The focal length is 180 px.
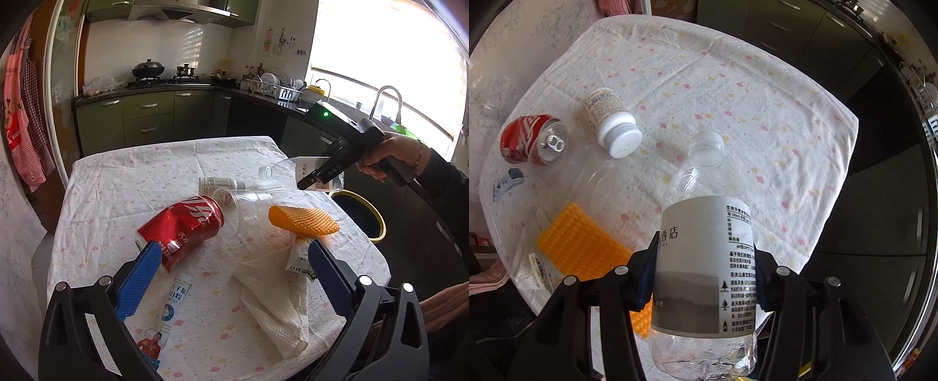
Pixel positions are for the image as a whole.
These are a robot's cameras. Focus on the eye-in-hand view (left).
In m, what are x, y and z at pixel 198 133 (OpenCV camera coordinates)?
(-0.337, -0.583, 1.657)

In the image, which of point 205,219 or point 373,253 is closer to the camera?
point 205,219

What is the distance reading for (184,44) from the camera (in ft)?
4.62

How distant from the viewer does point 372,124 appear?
0.18m

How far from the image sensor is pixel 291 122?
98.0 centimetres

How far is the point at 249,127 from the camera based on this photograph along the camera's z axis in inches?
50.76

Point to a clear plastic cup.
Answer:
(252,205)

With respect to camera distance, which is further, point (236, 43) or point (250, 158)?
point (236, 43)

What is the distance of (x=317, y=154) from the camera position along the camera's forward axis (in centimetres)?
90.7

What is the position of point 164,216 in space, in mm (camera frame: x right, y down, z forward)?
(-79, 26, 196)

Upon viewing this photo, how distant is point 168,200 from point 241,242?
0.497ft

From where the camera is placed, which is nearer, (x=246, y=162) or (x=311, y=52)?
(x=246, y=162)

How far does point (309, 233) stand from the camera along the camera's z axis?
0.822 feet

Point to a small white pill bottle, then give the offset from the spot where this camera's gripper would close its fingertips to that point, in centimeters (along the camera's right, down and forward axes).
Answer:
[219,185], offset (-2.0, -4.9, 17.1)

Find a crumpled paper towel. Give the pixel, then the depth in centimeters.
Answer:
[275, 305], 18.5 centimeters

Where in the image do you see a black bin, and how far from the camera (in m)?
(362,215), 0.514 m

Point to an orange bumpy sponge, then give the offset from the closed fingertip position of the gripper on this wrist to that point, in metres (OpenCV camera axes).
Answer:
(303, 222), offset (0.103, 0.006, 0.115)

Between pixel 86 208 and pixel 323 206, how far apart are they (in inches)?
19.57

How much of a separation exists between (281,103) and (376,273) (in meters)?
1.16

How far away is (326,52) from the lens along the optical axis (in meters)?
1.05

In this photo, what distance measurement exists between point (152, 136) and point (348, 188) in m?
1.51

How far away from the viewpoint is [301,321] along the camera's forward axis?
0.16m

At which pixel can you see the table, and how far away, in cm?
(123, 182), 33.5 cm
